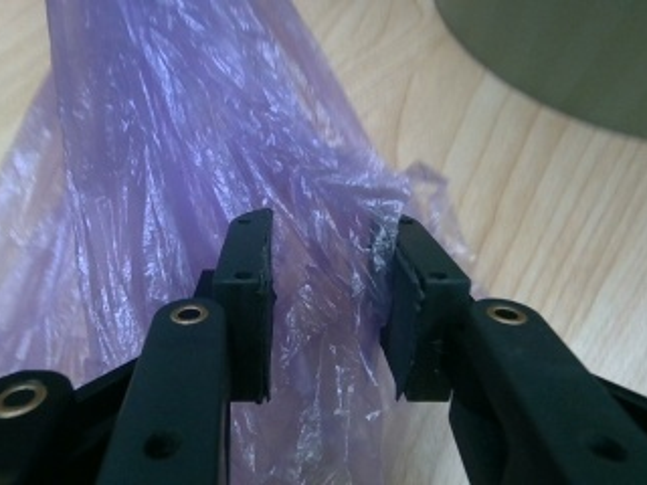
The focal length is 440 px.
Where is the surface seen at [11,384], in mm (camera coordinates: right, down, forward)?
(-43, 20, 57)

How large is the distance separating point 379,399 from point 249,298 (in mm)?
36

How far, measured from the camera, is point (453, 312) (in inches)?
3.21

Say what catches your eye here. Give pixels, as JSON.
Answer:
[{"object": "purple bag", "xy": [162, 172]}]

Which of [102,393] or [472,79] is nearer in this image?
[102,393]

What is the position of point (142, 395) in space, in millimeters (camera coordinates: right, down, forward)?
(-23, 20, 55)

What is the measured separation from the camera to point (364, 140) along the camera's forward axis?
0.459ft

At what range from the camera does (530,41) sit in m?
0.15

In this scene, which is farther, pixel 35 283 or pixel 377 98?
pixel 377 98

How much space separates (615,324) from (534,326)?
0.218 feet

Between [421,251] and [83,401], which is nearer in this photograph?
[83,401]

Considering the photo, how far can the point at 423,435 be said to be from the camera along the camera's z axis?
0.325 feet

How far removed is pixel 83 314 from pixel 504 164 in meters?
0.13

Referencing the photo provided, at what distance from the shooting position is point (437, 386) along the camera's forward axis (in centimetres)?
8.6

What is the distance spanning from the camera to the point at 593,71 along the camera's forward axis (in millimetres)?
144

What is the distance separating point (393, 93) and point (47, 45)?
13.8 cm

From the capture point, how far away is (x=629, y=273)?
0.425ft

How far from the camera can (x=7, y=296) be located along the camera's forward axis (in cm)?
10.3
